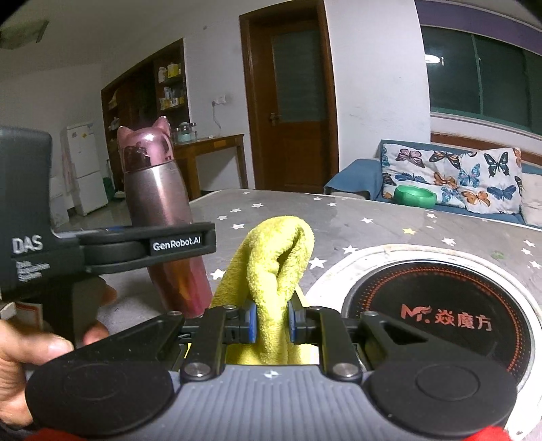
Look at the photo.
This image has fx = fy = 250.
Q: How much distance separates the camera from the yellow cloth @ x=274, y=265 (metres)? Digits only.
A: 0.11
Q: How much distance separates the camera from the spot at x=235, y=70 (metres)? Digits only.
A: 2.19
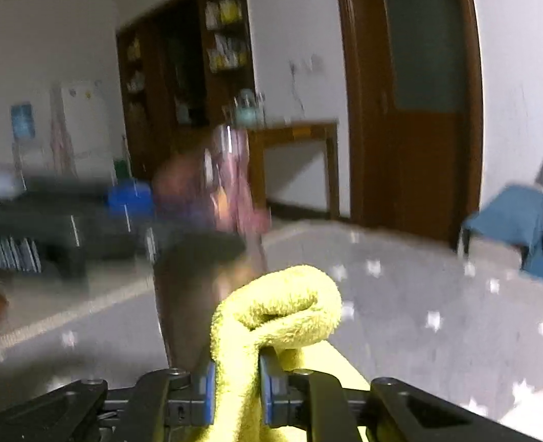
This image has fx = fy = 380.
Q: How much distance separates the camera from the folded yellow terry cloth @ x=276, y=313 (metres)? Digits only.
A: 0.12
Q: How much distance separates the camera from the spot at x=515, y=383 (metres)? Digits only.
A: 0.25
